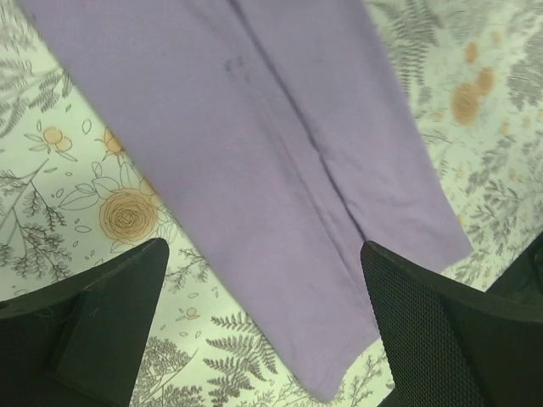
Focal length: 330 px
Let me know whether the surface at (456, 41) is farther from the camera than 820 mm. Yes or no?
no
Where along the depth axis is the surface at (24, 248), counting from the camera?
Depth: 218 mm.
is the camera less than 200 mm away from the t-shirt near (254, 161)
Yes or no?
no
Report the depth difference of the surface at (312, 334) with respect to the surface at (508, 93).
-70 mm, approximately.
